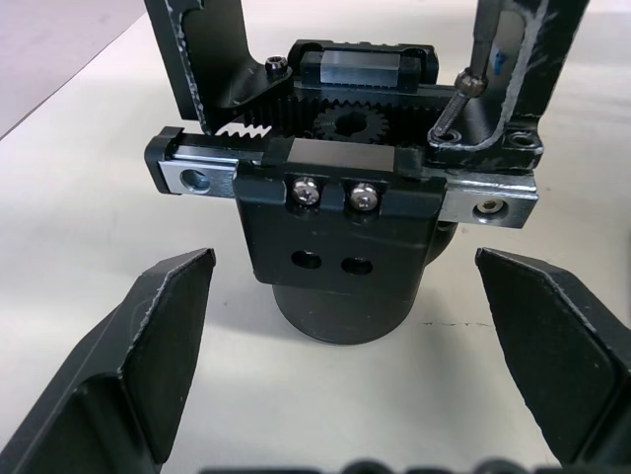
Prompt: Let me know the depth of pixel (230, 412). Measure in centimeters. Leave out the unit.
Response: 10.3

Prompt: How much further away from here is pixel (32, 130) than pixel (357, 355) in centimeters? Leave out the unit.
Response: 8.1

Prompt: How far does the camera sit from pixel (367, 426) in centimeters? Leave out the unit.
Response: 9.8

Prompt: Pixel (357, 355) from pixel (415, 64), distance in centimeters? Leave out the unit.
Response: 8.0

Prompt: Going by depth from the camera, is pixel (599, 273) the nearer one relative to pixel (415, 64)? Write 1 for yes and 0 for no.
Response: 0

